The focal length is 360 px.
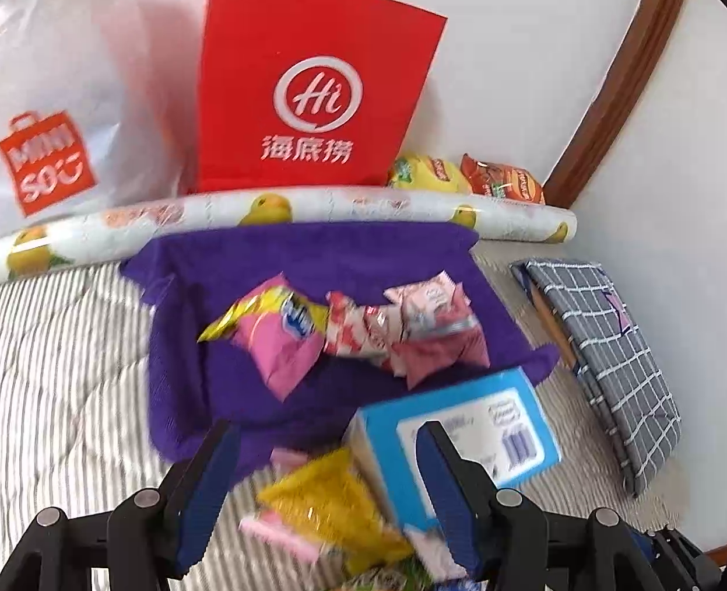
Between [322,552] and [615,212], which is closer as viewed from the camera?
[322,552]

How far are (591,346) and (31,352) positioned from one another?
1.938 ft

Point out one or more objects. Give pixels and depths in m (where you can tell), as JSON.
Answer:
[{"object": "purple cloth", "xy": [216, 391], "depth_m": 0.248}, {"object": "yellow packet", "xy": [327, 504], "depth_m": 0.175}, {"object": "blue box", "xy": [456, 432]}, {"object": "striped bed", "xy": [41, 373], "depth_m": 0.205}]

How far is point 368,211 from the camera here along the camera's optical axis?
1.254ft

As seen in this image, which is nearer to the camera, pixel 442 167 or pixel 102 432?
pixel 102 432

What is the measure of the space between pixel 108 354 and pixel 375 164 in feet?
1.12

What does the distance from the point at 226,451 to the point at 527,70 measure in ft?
2.12

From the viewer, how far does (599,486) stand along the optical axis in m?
0.29

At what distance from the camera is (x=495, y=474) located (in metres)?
0.21

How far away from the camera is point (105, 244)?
0.27 metres

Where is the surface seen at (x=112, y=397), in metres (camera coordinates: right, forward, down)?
(-0.193, 0.219, 0.075)

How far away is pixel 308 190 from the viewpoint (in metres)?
0.35

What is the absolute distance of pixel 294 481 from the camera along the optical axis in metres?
0.19

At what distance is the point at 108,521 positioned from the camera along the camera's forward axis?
0.05m

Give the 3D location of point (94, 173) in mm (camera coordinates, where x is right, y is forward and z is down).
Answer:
(-236, 243, -120)

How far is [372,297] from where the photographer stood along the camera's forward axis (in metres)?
0.36

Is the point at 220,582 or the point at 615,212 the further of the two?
the point at 615,212

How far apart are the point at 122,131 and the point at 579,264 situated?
62.5cm
